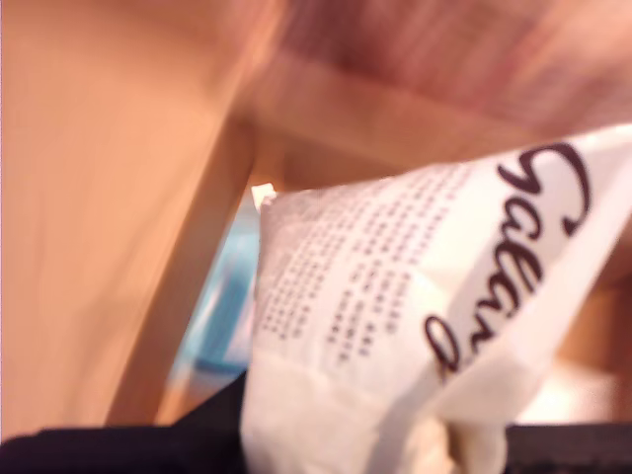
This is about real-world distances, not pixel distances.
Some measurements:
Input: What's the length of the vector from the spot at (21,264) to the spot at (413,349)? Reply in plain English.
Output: As the crow flies, the spot at (21,264) to the spot at (413,349) is 0.123 meters.
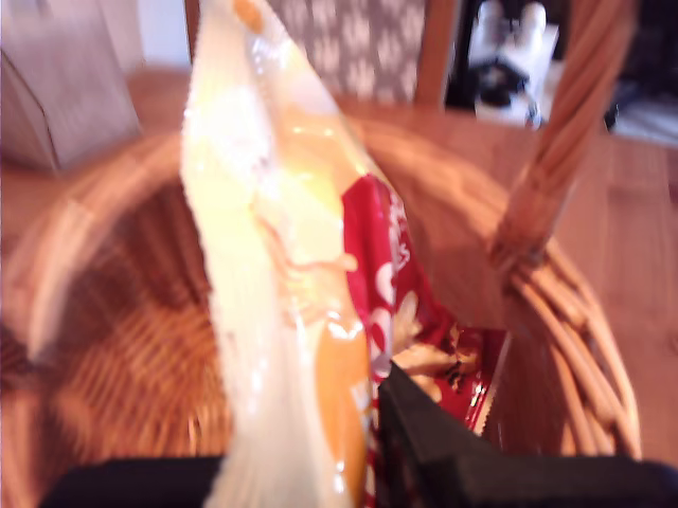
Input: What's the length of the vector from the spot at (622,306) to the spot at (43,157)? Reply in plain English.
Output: As the crow flies, the spot at (622,306) to the spot at (43,157) is 0.461 meters.
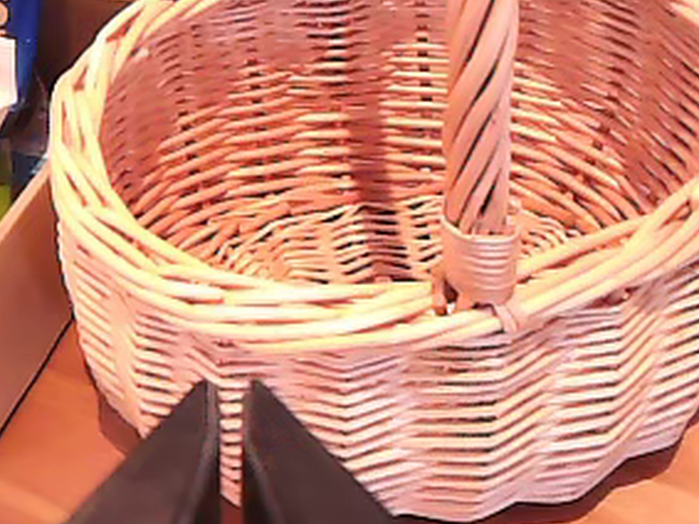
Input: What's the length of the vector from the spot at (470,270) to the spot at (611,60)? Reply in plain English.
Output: As the crow flies, the spot at (470,270) to the spot at (611,60) is 0.171 meters.
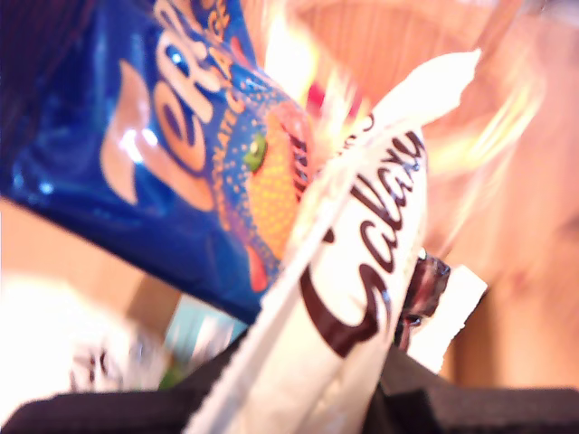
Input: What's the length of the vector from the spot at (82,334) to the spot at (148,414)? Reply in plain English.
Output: As the crow flies, the spot at (82,334) to the spot at (148,414) is 0.198 meters.
